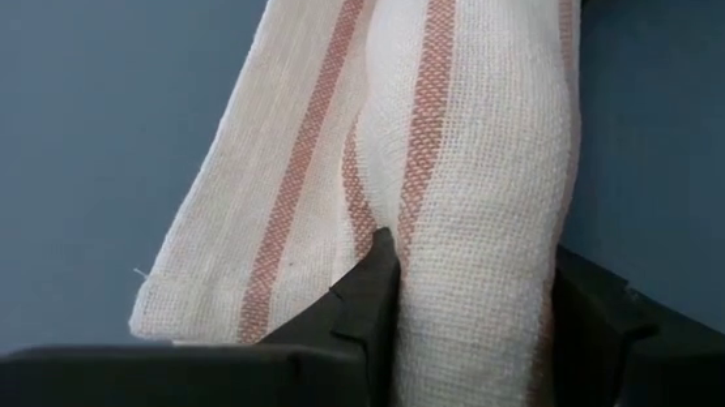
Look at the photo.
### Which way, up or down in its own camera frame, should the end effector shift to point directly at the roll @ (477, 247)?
up

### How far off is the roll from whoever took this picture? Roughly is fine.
8 cm

